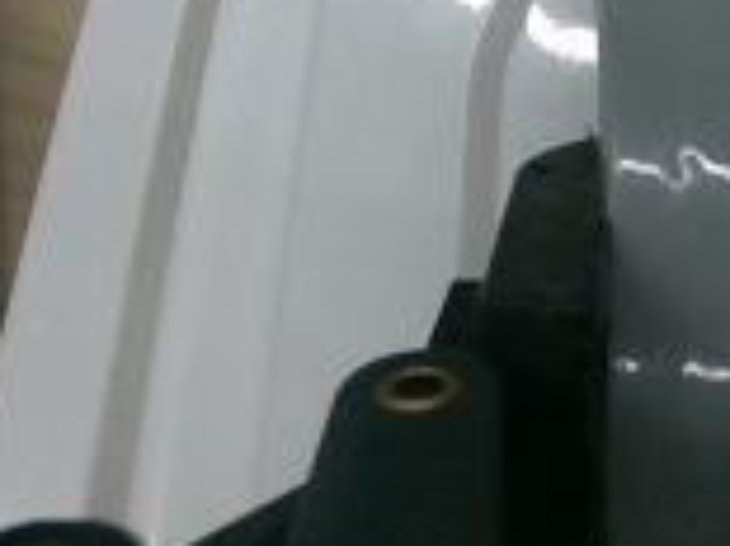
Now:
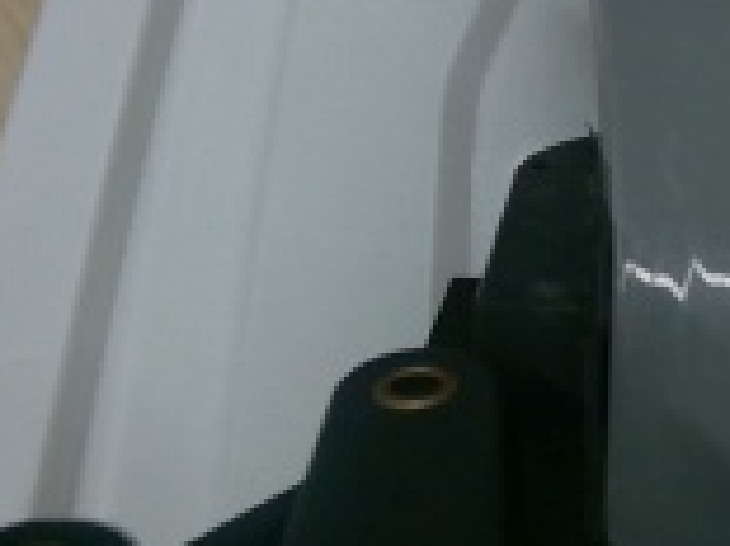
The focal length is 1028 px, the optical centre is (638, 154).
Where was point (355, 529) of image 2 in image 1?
on the gripper
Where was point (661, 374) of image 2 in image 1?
moved
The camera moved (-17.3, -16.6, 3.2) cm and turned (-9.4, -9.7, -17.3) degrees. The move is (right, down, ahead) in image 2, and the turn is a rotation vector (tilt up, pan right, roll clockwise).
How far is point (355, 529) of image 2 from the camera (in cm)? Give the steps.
Match in image 1: it moves with the camera, so can't triangulate
Depth by eye ≈ 5.5 cm
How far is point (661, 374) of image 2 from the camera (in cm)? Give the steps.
Match in image 1: it moved, so can't triangulate
Depth by eye ≈ 7.9 cm
